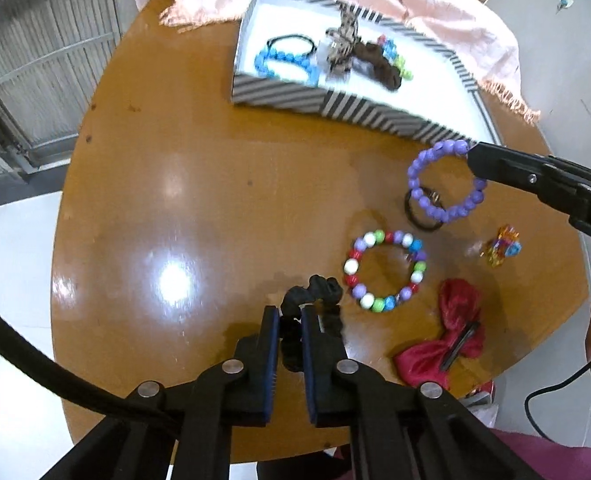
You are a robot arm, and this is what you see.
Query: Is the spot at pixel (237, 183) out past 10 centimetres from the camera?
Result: yes
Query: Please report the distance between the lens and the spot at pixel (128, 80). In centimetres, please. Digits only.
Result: 20.1
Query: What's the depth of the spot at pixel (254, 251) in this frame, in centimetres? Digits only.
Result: 18.4
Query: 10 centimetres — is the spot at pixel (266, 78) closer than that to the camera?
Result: no
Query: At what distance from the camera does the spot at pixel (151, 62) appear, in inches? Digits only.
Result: 8.4
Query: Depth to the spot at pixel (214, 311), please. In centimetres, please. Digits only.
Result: 16.6
